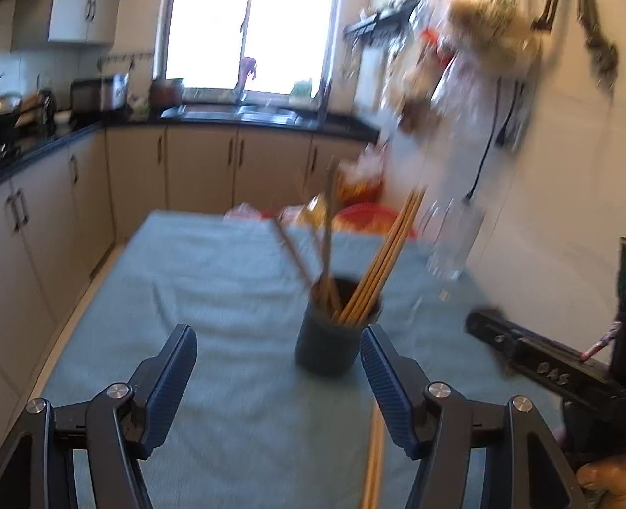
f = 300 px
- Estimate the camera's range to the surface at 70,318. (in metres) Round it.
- about 1.0 meters
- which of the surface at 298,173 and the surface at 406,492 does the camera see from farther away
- the surface at 298,173
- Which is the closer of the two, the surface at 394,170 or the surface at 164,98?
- the surface at 394,170
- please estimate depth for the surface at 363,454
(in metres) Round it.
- about 0.3 meters
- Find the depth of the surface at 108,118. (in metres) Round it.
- about 1.2 meters
